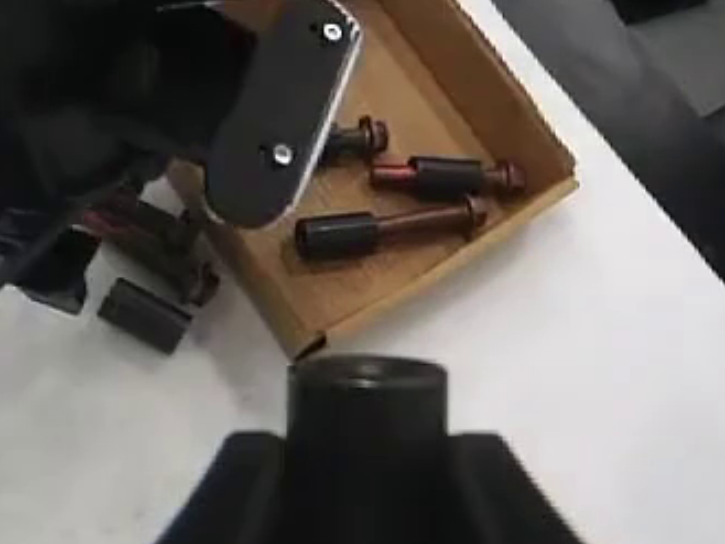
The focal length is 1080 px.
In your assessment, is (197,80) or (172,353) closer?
(197,80)

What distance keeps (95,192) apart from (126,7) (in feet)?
0.25

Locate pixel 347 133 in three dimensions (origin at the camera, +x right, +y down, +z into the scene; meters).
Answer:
(-0.007, -0.062, 0.482)

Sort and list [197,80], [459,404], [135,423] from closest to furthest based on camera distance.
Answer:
[197,80], [135,423], [459,404]

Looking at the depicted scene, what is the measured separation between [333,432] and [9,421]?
32.6 cm

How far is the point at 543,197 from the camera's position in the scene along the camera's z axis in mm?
480

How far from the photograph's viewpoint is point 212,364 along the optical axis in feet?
1.45

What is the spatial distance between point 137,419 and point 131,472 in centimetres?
2.0

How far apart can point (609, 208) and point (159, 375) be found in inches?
9.49

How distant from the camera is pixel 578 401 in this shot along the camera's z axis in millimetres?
493

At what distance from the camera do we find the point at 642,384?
0.51 metres

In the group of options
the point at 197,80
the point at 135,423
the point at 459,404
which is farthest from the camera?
the point at 459,404

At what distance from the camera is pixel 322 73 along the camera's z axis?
301 mm

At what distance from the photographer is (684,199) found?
21.96 inches

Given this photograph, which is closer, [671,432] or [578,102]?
[671,432]

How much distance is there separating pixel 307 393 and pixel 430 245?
38.4 cm

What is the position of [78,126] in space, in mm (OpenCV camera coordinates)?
(-77, -39, 291)

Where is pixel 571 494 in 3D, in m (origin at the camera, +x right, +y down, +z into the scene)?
(0.091, 0.096, 0.476)

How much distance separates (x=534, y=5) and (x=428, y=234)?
16.2 cm

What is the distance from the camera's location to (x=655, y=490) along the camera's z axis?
490mm

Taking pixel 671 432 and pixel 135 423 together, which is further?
pixel 671 432

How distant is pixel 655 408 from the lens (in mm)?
506

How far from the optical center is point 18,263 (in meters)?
0.31
